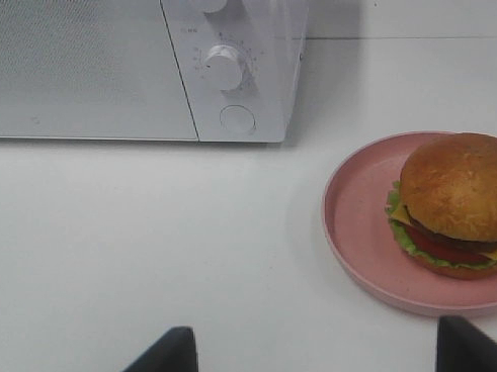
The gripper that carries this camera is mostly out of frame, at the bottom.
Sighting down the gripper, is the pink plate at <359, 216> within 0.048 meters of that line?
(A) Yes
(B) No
(B)
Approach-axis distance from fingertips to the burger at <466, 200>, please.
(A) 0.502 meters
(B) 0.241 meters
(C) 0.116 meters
(B)
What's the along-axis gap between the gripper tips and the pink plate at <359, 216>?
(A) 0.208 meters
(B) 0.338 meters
(B)
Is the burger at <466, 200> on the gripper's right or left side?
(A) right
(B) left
(A)
